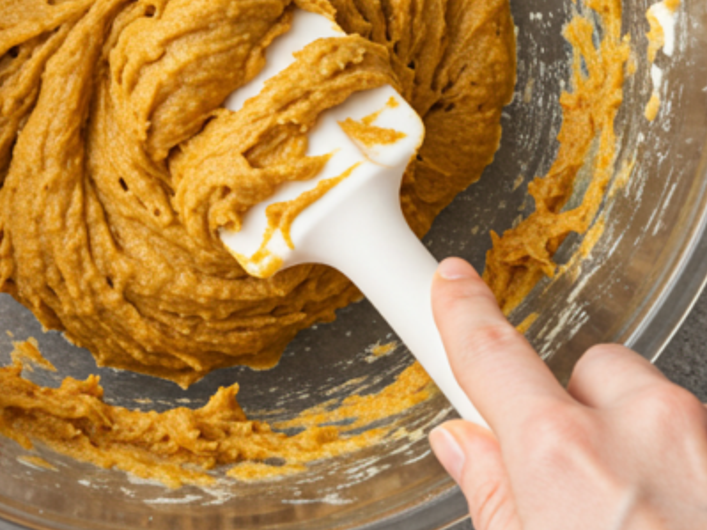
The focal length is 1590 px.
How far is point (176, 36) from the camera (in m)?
0.412
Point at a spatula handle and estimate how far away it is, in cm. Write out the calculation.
Pixel: (390, 277)
Endpoints: (344, 199), (484, 428)
Apparent span = sqrt((484 - 344)^2 + (428 - 199)^2) = 268 px
Real span ≈ 6.7 cm
Distance from the camera = focal length * real span / apparent span = 1590 * 6.7 / 268 = 39.8 cm
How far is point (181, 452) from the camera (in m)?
0.428
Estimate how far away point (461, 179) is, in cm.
45.2
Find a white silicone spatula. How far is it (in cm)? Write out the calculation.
Pixel: (349, 208)
Endpoints: (282, 38), (473, 422)
Apparent span = sqrt((473 - 282)^2 + (422 - 38)^2) = 429 px
Real span ≈ 10.8 cm
Distance from the camera = focal length * real span / apparent span = 1590 * 10.8 / 429 = 40.0 cm
